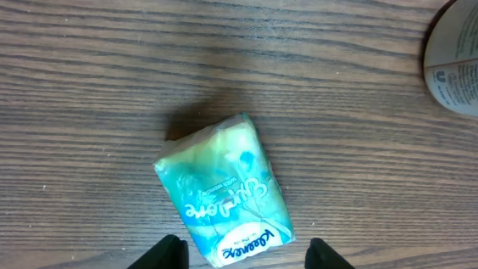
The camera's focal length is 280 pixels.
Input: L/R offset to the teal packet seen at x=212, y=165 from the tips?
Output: left 13 mm
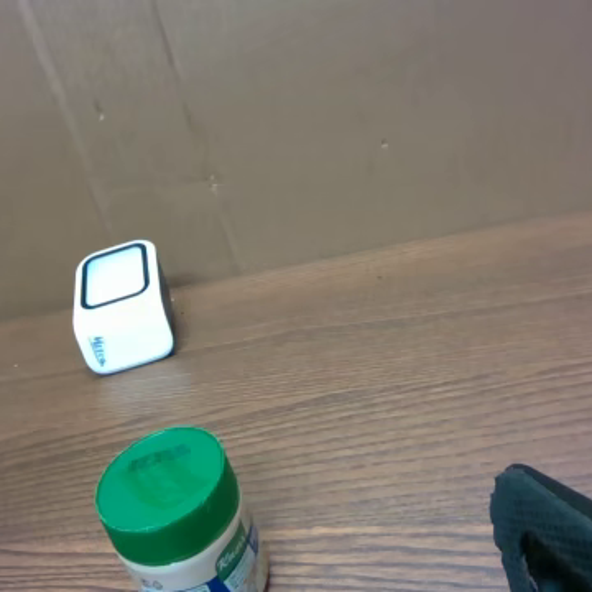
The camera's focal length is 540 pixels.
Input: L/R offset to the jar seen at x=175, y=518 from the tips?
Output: left 28 mm
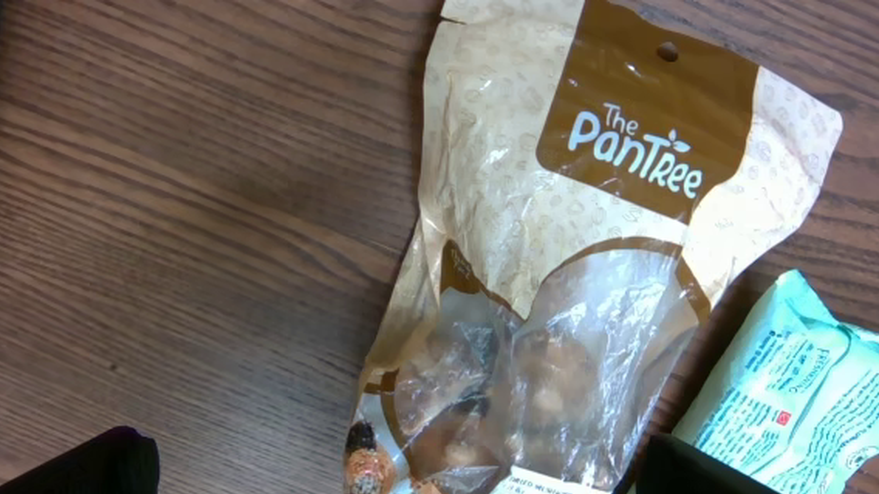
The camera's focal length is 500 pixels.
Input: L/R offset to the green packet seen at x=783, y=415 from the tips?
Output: right 153 mm
